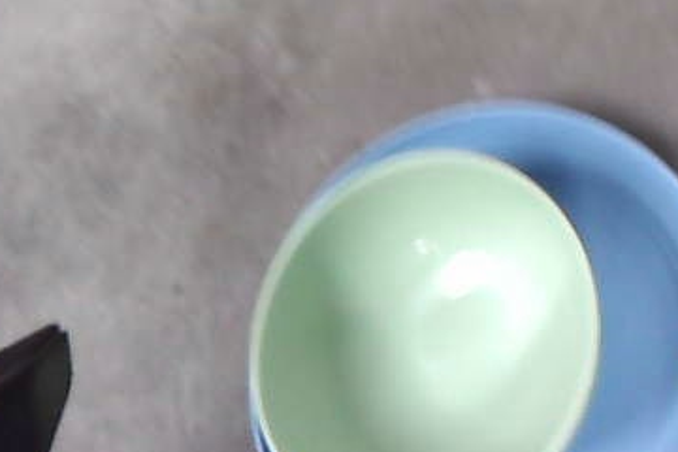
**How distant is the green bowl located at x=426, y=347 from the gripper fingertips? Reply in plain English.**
Right now, the green bowl located at x=426, y=347 is 24.4 centimeters from the gripper tips.

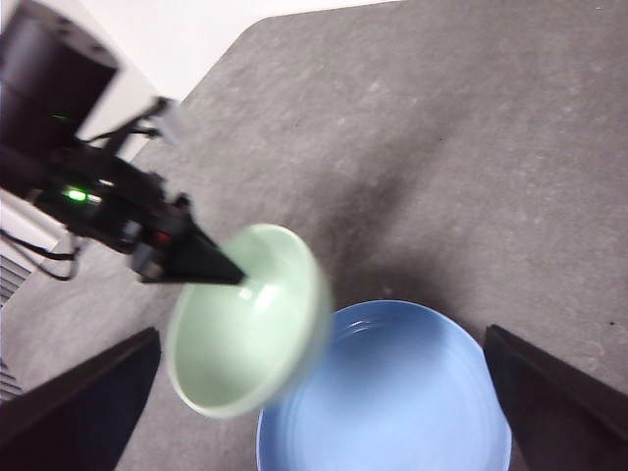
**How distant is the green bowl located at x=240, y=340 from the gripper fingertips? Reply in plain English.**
Right now, the green bowl located at x=240, y=340 is 25.2 centimeters from the gripper tips.

